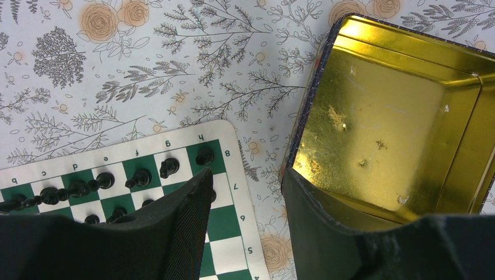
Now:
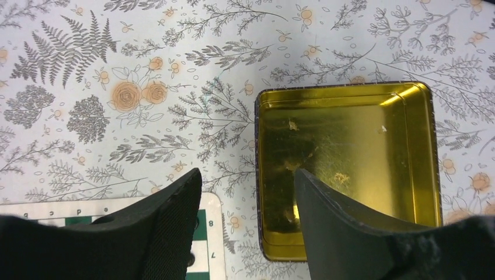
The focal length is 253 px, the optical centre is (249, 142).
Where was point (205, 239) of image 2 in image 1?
[224, 171]
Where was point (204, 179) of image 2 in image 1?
[211, 106]
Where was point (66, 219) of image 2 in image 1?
[62, 176]
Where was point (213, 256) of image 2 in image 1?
[235, 188]
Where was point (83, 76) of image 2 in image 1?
[37, 4]
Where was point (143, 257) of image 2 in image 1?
on the gripper
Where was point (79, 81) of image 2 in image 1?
[33, 11]
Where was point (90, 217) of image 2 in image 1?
[89, 170]
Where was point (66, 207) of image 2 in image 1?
[59, 164]
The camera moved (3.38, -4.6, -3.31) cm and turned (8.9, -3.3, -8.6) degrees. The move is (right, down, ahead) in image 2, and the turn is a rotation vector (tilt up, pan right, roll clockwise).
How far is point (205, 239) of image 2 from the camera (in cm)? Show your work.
In image 1: (224, 171)
Lens distortion: small
Corrected for the turn = (224, 171) rotated by (-8.9, 3.3, 8.6) degrees = (231, 208)
Shift in y = 208 − 239 = -31 px
Pixels from centre = 208 − 142 = 66 px
Depth = (focal length × move down − pixels from centre × move ahead) / shift = (253 × (-4.6) − 66 × (-3.31)) / (-31) = (-1163.8 − (-218.46)) / (-31) = -945.34 / (-31) = 30.5 cm
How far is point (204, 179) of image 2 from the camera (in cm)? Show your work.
In image 1: (211, 106)
Lens distortion: small
Corrected for the turn = (211, 106) rotated by (-8.9, 3.3, 8.6) degrees = (229, 141)
Shift in y = 141 − 179 = -38 px
Pixels from centre = 141 − 142 = -1 px
Depth = (focal length × move down − pixels from centre × move ahead) / shift = (253 × (-4.6) − (-1) × (-3.31)) / (-38) = (-1163.8 − 3.31) / (-38) = -1167.11 / (-38) = 30.7 cm
